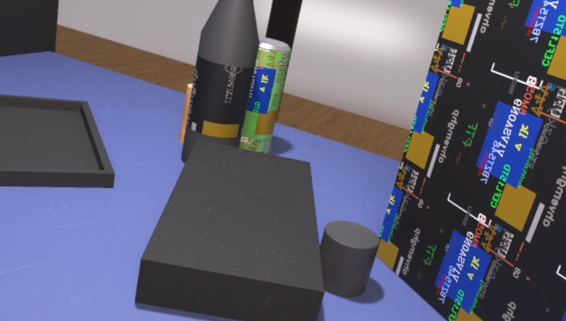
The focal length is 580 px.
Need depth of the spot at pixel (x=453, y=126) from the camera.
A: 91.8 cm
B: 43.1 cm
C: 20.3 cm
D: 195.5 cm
B
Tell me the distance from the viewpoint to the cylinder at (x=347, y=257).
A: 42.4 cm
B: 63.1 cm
A
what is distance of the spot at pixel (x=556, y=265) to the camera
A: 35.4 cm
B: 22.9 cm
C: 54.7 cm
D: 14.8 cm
A
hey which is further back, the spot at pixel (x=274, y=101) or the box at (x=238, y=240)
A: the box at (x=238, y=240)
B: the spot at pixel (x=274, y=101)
B
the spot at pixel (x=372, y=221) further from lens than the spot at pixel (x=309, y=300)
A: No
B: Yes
B
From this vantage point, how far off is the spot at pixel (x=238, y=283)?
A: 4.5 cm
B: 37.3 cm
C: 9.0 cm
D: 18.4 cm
B
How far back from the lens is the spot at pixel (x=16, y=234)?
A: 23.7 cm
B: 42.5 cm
B
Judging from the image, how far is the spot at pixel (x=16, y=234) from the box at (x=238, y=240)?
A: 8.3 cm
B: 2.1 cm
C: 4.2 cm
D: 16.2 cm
D
